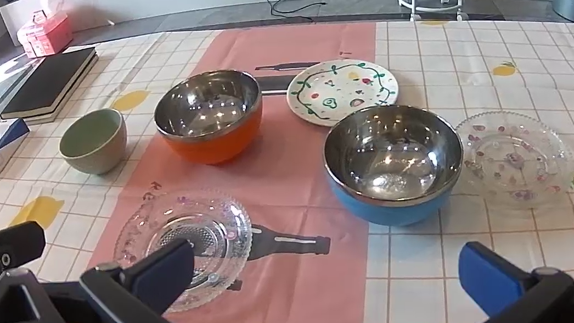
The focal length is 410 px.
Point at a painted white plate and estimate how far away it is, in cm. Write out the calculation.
Location: (326, 92)
Opposite edges: (290, 107), (389, 71)
Apparent span = √((389 − 290)² + (107 − 71)²) = 105 px
Real span ≈ 14.8 cm
Distance from the camera = focal length × real span ÷ apparent span = 410 × 14.8 ÷ 105 = 57.8 cm
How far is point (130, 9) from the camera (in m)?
1.907
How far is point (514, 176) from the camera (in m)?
0.419
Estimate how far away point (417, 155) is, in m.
0.394
